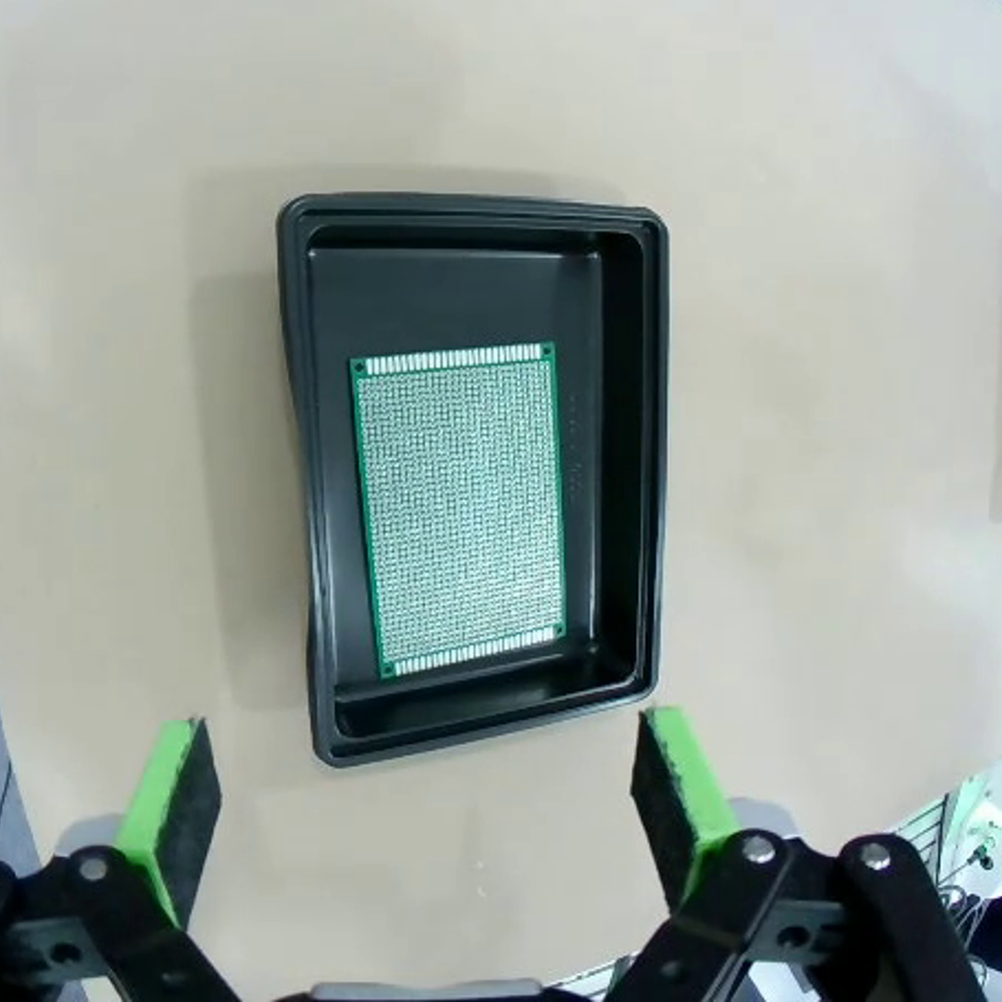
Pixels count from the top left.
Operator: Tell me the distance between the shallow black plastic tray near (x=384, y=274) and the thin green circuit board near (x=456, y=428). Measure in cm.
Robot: 6.1 centimetres
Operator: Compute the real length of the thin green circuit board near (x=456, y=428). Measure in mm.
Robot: 119 millimetres
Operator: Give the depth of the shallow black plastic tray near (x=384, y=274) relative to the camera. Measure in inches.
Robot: 10.6 inches
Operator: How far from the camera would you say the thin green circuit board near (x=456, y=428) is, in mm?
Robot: 288 millimetres
